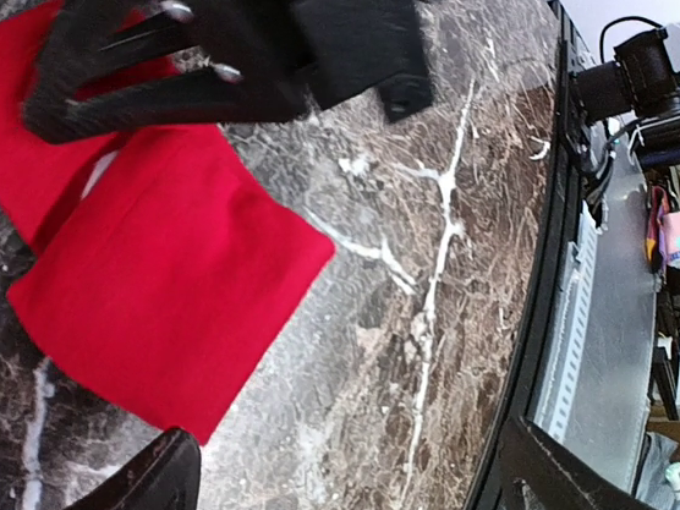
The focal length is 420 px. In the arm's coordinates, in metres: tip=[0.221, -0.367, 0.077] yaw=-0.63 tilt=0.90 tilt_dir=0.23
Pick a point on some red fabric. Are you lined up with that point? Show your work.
Red fabric: pixel (162, 291)
Spot straight below the gripper: (234, 402)
Offset right in the picture ≈ -0.032 m
Offset up in the picture ≈ 0.037 m
Picture right, in the arm's axes = (cos(yaw), sin(yaw)) = (cos(-0.63), sin(-0.63)) = (0.808, -0.589)
Picture up, in the arm's axes = (-sin(yaw), cos(yaw)) = (0.589, 0.808)
Move = offset right · picture right + offset up · picture up = -0.032 · (0.808, -0.589) + 0.037 · (0.589, 0.808) = (-0.004, 0.049) m
New position = tip + move = (0.221, -0.367) + (-0.004, 0.049) = (0.217, -0.318) m
Distance to move = √((-0.004)² + 0.049²) = 0.049 m
Lined up (within 0.02 m)? 0.049 ≥ 0.02, so no
